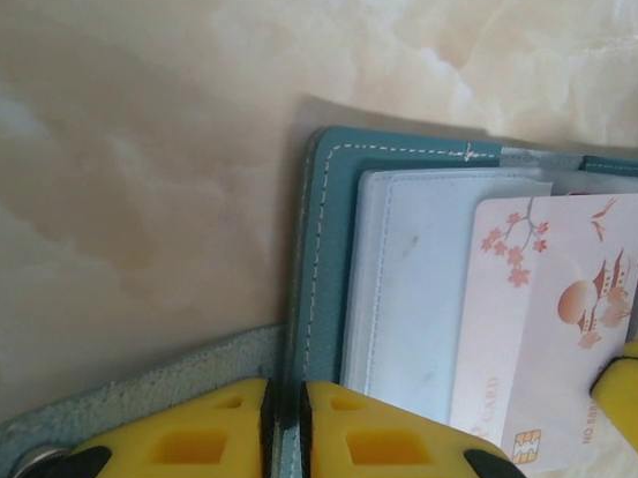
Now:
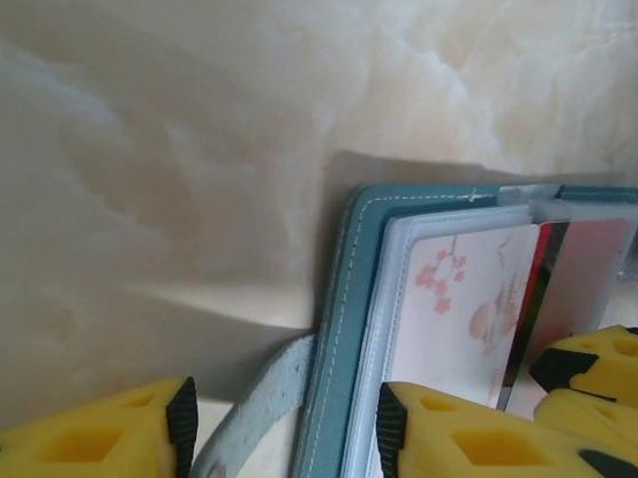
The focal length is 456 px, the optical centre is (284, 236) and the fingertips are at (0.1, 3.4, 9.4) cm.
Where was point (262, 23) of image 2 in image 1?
[221, 17]
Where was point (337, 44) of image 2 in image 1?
[315, 40]
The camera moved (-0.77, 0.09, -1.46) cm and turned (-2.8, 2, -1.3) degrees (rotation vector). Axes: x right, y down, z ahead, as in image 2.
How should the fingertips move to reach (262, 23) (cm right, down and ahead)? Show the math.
In image 1: (221, 17)
Lens distortion: small
Corrected for the turn = (221, 17) rotated by (2.8, -2, 1.3) degrees = (208, -14)
Disparity in x = 208 − 262 = -54 px
Pixels from centre = 208 − 284 = -76 px
Depth = (focal length × move right − pixels from centre × move ahead) / disparity = (456 × (-0.77) − (-76) × (-1.46)) / (-54) = (-351.12 − 110.96) / (-54) = -462.08 / (-54) = 8.6 cm
Right of the camera = (x − centre x) × depth / focal length = (262 − 284) × 8.6 / 456 = -0.4 cm
Down from the camera = (y − centre y) × depth / focal length = (23 − 236) × 8.6 / 456 = -4.0 cm
Offset = (right, down, depth) − fingertips = (-0.4, -4.0, 8.6) − (0.1, 3.4, 9.4) = (-0.5, -7.4, -0.8) cm
Between the fingers? no
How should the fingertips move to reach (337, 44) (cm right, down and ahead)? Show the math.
In image 1: (315, 40)
Lens distortion: small
Corrected for the turn = (315, 40) rotated by (2.8, -2, 1.3) degrees = (304, 14)
Disparity in x = 304 − 337 = -33 px
Pixels from centre = 304 − 284 = 20 px
Depth = (focal length × move right − pixels from centre × move ahead) / disparity = (456 × (-0.77) − 20 × (-1.46)) / (-33) = (-351.12 − (-29.2)) / (-33) = -321.92 / (-33) = 9.8 cm
Right of the camera = (x − centre x) × depth / focal length = (337 − 284) × 9.8 / 456 = 1.1 cm
Down from the camera = (y − centre y) × depth / focal length = (44 − 236) × 9.8 / 456 = -4.1 cm
Offset = (right, down, depth) − fingertips = (1.1, -4.1, 9.8) − (0.1, 3.4, 9.4) = (1.0, -7.5, 0.4) cm
Between the fingers? no
